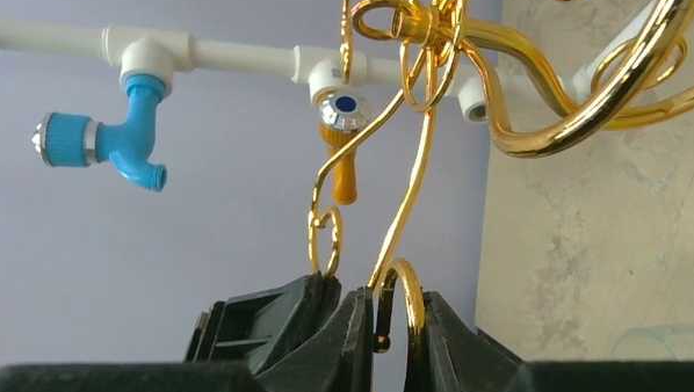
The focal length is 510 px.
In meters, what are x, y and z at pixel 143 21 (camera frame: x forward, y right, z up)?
(0.653, -0.250, 0.217)

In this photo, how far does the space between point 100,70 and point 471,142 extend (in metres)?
0.51

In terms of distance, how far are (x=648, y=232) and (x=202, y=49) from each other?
0.43 metres

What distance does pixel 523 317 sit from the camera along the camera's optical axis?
0.64 metres

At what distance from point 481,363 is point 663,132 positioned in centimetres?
45.3

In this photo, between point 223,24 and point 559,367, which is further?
point 223,24

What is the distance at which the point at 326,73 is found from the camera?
441 mm

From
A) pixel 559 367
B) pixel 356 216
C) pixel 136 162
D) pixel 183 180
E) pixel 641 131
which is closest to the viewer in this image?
pixel 559 367

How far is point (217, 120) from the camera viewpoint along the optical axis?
0.68 meters

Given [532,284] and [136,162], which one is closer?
[136,162]

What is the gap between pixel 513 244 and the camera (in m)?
0.67

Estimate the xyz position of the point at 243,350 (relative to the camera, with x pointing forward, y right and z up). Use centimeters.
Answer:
(25.3, -5.0, -7.6)

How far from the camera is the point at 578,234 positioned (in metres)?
0.54

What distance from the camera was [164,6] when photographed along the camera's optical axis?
655 mm

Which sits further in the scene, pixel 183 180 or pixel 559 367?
pixel 183 180

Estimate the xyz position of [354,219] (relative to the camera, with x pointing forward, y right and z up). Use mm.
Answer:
(739, 13, -35)

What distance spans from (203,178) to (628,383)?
689 mm

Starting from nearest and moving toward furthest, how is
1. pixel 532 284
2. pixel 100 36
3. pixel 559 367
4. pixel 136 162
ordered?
pixel 559 367, pixel 136 162, pixel 100 36, pixel 532 284

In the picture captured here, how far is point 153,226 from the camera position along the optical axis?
2.247 feet

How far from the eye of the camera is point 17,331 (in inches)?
26.54

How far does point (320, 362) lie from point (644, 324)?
1.547ft

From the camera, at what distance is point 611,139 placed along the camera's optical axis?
0.50 meters
